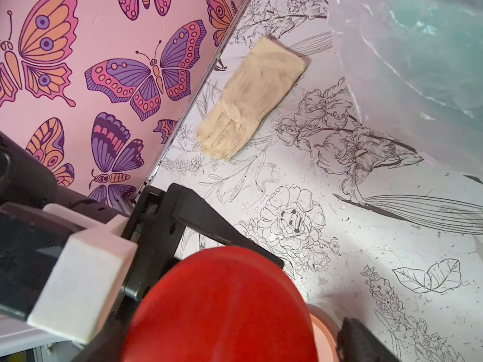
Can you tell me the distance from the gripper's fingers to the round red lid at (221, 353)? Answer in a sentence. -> The Euclidean distance from the gripper fingertips to the round red lid at (221, 353) is 0.6 inches.
